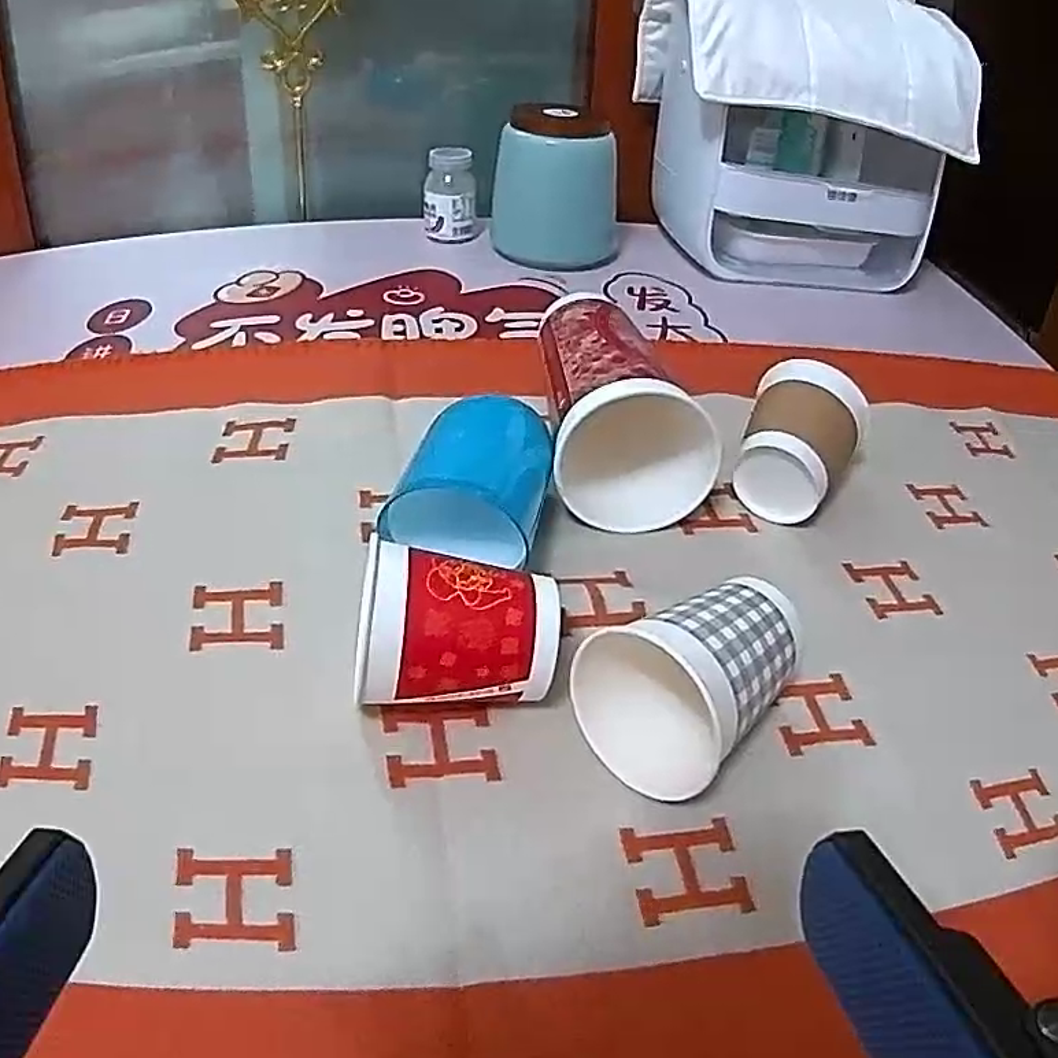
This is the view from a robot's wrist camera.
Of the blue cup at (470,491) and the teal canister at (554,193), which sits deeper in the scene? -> the teal canister
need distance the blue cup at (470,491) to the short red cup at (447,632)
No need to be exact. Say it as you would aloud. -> eight centimetres
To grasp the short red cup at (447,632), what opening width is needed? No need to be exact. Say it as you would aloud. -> eight centimetres
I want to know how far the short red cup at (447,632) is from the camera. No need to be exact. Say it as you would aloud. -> thirty-two centimetres
